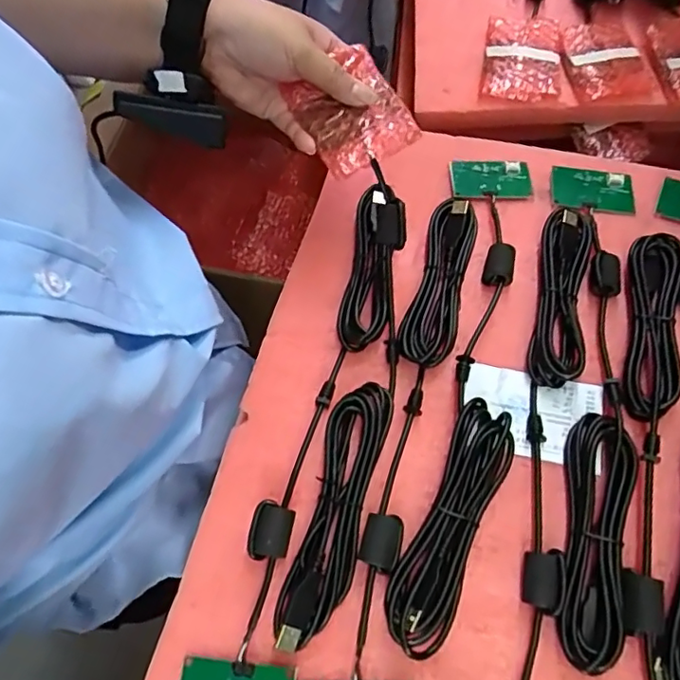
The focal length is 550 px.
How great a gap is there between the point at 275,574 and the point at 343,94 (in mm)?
323

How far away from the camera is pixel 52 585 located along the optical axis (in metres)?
0.33

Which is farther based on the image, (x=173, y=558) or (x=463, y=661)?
(x=173, y=558)

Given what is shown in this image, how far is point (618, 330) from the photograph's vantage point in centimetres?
39.9

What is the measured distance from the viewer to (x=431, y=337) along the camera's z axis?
400 millimetres

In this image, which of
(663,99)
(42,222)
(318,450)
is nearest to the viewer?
(42,222)

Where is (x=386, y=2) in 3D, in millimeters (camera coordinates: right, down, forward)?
(60, -436, 683)

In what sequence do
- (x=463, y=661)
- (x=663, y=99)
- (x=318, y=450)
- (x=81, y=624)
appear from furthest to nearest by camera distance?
(x=663, y=99), (x=81, y=624), (x=318, y=450), (x=463, y=661)

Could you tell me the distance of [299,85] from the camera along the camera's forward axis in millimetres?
380

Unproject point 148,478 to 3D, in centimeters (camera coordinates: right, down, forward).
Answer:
(-11.2, 8.0, 33.2)

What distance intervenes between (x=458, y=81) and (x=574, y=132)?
13.2cm

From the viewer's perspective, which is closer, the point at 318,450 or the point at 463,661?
the point at 463,661

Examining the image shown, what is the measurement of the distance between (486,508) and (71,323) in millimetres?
268

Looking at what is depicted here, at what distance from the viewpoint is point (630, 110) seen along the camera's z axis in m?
0.52

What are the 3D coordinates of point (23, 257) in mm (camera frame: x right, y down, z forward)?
(-108, -29, 193)

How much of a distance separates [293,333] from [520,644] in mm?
249

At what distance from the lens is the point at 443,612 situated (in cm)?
32.4

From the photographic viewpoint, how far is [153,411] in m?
0.27

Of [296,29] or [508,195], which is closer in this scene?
[296,29]

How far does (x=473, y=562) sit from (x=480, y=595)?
0.02 meters

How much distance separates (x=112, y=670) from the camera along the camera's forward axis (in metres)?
1.08

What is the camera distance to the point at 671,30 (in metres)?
0.52

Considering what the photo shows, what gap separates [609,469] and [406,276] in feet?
0.66
